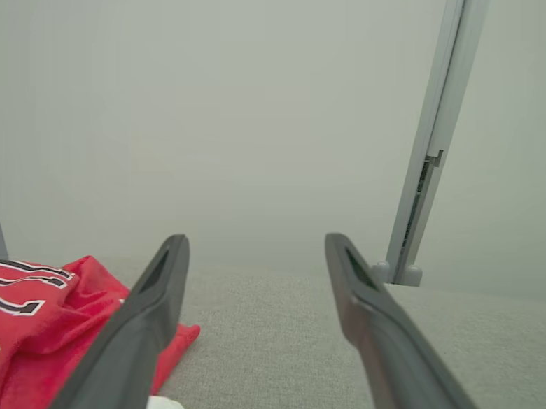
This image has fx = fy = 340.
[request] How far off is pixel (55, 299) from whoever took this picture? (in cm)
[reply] Somewhere near 18.3 centimetres.
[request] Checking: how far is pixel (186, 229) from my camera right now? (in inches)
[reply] Its depth is about 31.0 inches.
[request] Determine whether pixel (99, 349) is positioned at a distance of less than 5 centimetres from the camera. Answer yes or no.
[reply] No
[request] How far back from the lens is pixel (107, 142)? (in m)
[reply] Maybe 0.745 metres.
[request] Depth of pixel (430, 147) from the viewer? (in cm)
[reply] Depth: 71.5 centimetres.
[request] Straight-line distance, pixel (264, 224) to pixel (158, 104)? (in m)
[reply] Around 0.341 metres, point to point.
